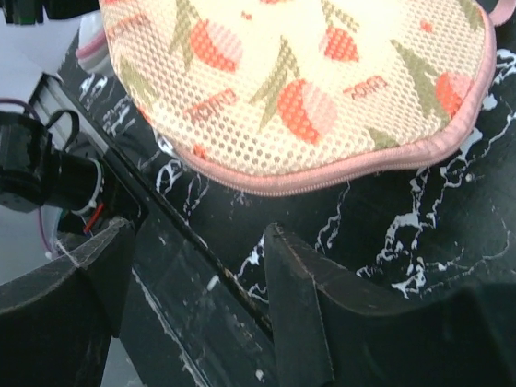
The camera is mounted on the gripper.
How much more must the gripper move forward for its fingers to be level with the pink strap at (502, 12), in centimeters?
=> roughly 13.0 centimeters
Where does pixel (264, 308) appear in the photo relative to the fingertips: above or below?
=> below
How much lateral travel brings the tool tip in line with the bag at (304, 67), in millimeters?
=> right 44 millimeters
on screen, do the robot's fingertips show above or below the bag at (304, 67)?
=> below
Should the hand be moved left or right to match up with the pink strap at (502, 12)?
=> right
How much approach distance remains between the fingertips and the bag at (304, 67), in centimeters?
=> roughly 5.7 centimeters
